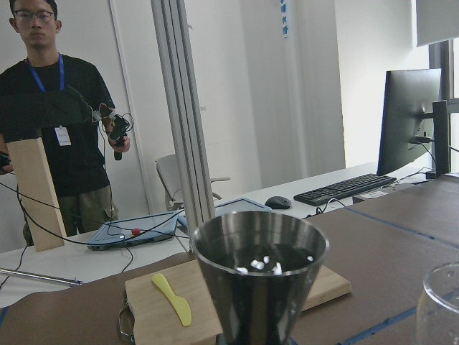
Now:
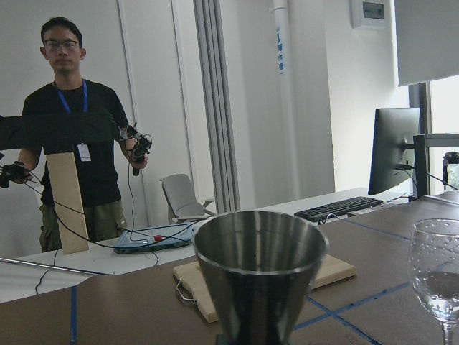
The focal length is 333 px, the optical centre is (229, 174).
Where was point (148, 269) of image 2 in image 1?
[100, 281]
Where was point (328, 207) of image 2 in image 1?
[333, 188]
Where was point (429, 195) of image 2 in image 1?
[450, 172]
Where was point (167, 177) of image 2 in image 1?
[162, 158]
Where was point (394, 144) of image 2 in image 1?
[409, 113]
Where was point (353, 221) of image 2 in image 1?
[358, 209]
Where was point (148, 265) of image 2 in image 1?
[121, 265]
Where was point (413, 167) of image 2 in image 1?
[432, 139]
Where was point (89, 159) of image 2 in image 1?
[69, 143]
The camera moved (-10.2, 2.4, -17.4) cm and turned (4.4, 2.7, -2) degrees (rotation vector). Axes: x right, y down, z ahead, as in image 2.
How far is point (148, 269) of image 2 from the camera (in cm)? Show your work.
Same point in image 1: (100, 281)
Lens distortion: small
Without the rotation = (100, 281) rotated by (-4.4, -2.7, 2) degrees = (73, 307)
Disparity in x = 73 - 148 = -75 px
Pixels from centre = 73 - 229 = -156 px
Depth = (focal length * move right - pixels from centre * move ahead) / disparity = (333 * (-10.2) - (-156) * (-17.4)) / (-75) = (-3396.6 - 2714.4) / (-75) = -6111 / (-75) = 81.5 cm
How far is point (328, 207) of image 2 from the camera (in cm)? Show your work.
Same point in image 1: (333, 188)
Lens distortion: small
Without the rotation = (333, 188) rotated by (-4.4, -2.7, 2) degrees = (316, 217)
Disparity in x = 316 - 328 = -12 px
Pixels from centre = 316 - 229 = 87 px
Depth = (focal length * move right - pixels from centre * move ahead) / disparity = (333 * (-10.2) - 87 * (-17.4)) / (-12) = (-3396.6 - (-1513.8)) / (-12) = -1882.8 / (-12) = 156.9 cm
